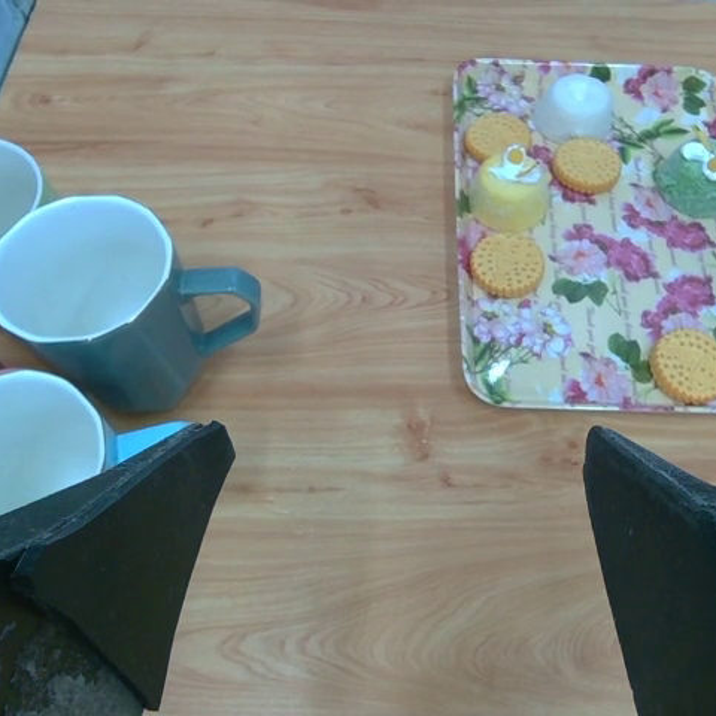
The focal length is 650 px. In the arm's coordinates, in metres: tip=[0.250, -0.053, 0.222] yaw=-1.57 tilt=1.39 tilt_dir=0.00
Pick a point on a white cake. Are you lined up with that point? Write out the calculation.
White cake: at (575, 105)
Spot straight below the gripper: (392, 593)
Gap right in the picture ≈ 0.128 m
Gap up in the picture ≈ 0.331 m
Picture right, in the arm's axes = (cos(yaw), sin(yaw)) = (cos(-1.57), sin(-1.57)) = (0.001, -1.000)
Picture up, in the arm's axes = (-sin(yaw), cos(yaw)) = (1.000, 0.001)
Move = gap right · picture right + gap up · picture up = 0.128 · (0.001, -1.000) + 0.331 · (1.000, 0.001) = (0.331, -0.128) m
New position = tip + move = (0.250, -0.053) + (0.331, -0.128) = (0.581, -0.181) m
Length of the move = √(0.331² + (-0.128)²) = 0.355 m
Lined up (within 0.02 m)? 0.355 ≥ 0.02, so no
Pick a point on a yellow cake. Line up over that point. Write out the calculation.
Yellow cake: at (512, 178)
Spot straight below the gripper: (392, 593)
Gap right in the picture ≈ 0.075 m
Gap up in the picture ≈ 0.254 m
Picture right, in the arm's axes = (cos(yaw), sin(yaw)) = (cos(-1.57), sin(-1.57)) = (0.001, -1.000)
Picture up, in the arm's axes = (-sin(yaw), cos(yaw)) = (1.000, 0.001)
Move = gap right · picture right + gap up · picture up = 0.075 · (0.001, -1.000) + 0.254 · (1.000, 0.001) = (0.254, -0.075) m
New position = tip + move = (0.250, -0.053) + (0.254, -0.075) = (0.504, -0.128) m
Length of the move = √(0.254² + (-0.075)²) = 0.265 m
Already lined up (within 0.02 m)? 0.265 ≥ 0.02, so no
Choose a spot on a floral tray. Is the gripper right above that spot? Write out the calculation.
Floral tray: at (654, 272)
Spot straight below the gripper: (392, 593)
Gap right in the picture ≈ 0.173 m
Gap up in the picture ≈ 0.204 m
Picture right, in the arm's axes = (cos(yaw), sin(yaw)) = (cos(-1.57), sin(-1.57)) = (0.001, -1.000)
Picture up, in the arm's axes = (-sin(yaw), cos(yaw)) = (1.000, 0.001)
Move = gap right · picture right + gap up · picture up = 0.173 · (0.001, -1.000) + 0.204 · (1.000, 0.001) = (0.204, -0.173) m
New position = tip + move = (0.250, -0.053) + (0.204, -0.173) = (0.454, -0.226) m
Length of the move = √(0.204² + (-0.173)²) = 0.267 m
Lined up (within 0.02 m)? 0.267 ≥ 0.02, so no
